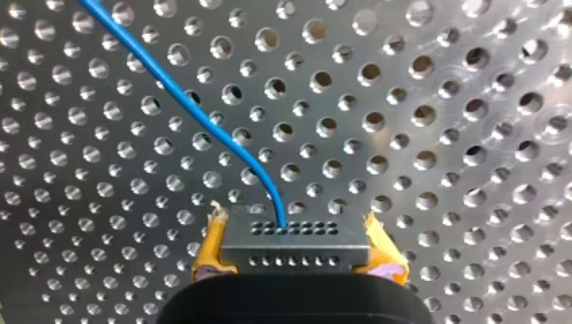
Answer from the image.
Depth estimate for the spot at [294, 33], please. Use millimetres. Reply in plain English.
Answer:
The depth is 166 millimeters.
The spot at [197, 168] — depth (millimetres)? Reply in plain English.
Answer:
200 millimeters from the camera.
Check which of the spot at [16, 254] and the spot at [159, 30] is farther from the camera. Reply in plain English.
Answer:
The spot at [16, 254] lies farther out.
closer to camera: the spot at [518, 137] or the spot at [95, 128]? Reply in plain English.
Answer:
Looks like the spot at [518, 137].
How far away from the viewer does the spot at [352, 259] sit (millimetres)? Reply in plain English.
Answer:
About 114 millimeters from the camera.
Can you estimate how far the spot at [95, 128] is from the spot at [197, 168] (millimetres)? Reply in plain English.
Answer:
Best guess: 54 millimeters.
The spot at [159, 30] from the spot at [16, 254], distance (millimetres)? Reply in plain English.
Answer:
Close to 171 millimeters.
Let me check the distance from the spot at [352, 259] to the spot at [518, 137]. Use millimetres. Reply in plain English.
Answer:
Roughly 101 millimeters.
